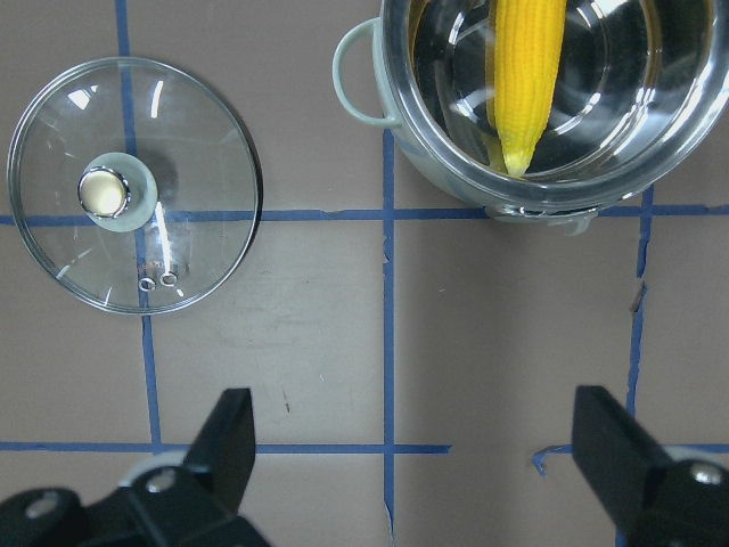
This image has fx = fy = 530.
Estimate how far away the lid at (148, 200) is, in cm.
48.4
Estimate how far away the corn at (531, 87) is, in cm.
39.3
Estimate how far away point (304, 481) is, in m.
0.55
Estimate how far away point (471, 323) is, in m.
0.52
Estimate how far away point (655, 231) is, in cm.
49.6
